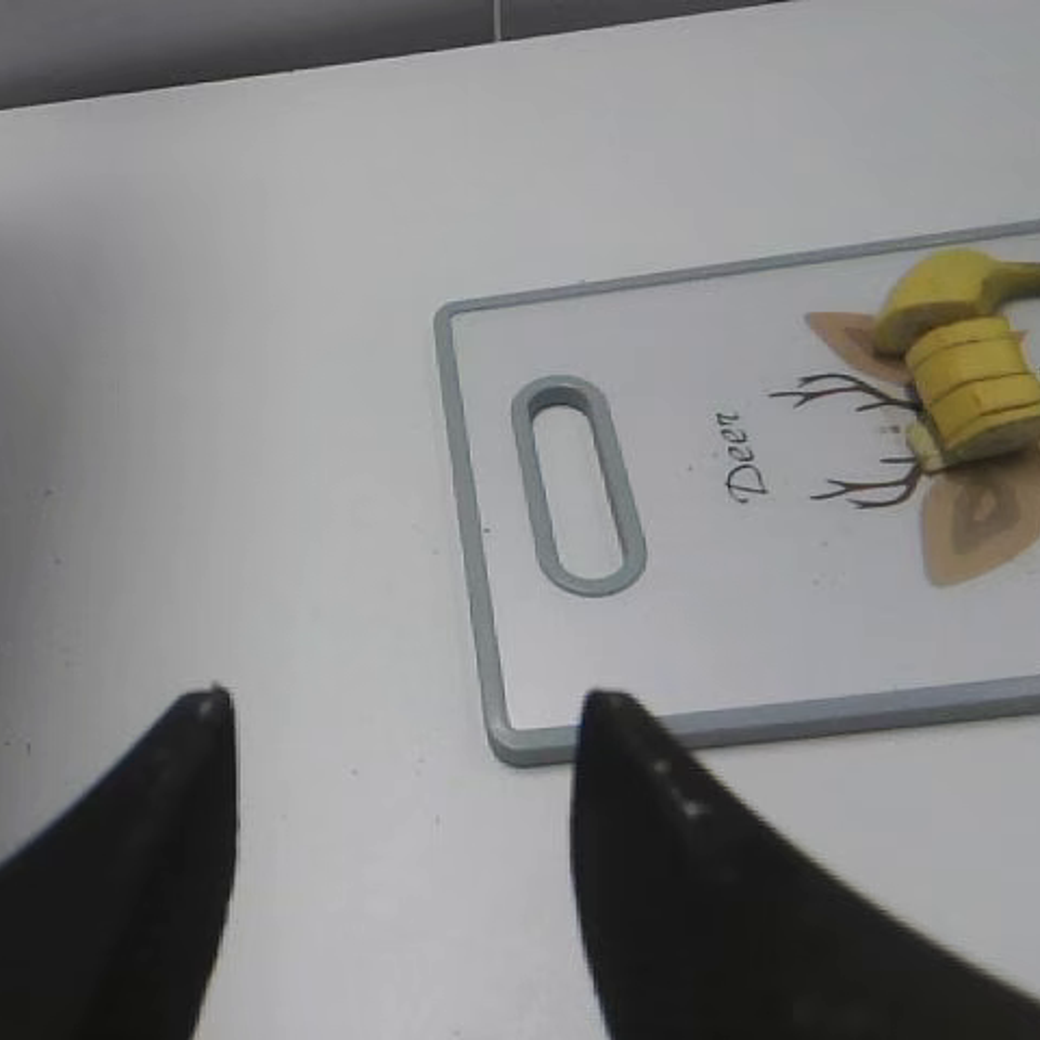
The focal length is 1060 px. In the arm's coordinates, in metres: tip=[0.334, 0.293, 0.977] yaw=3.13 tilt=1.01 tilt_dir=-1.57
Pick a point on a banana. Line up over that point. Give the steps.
Banana: pixel (956, 282)
Where the gripper would land: below the picture
Error right in the picture ~ 0.217 m
Error up in the picture ~ 0.273 m
Picture right, in the arm's axes = (cos(yaw), sin(yaw)) = (cos(3.13), sin(3.13)) = (-1.000, 0.012)
Picture up, in the arm's axes = (-sin(yaw), cos(yaw)) = (-0.012, -1.000)
Move = error right * picture right + error up * picture up = 0.217 * (-1.000, 0.012) + 0.273 * (-0.012, -1.000) = (-0.220, -0.270) m
Goal = tip + move = (0.334, 0.293) + (-0.220, -0.270) = (0.114, 0.023) m
Distance to move = sqrt((-0.220)**2 + (-0.270)**2) = 0.348 m
Lined up already (within 0.02 m)? 0.348 >= 0.02, so no
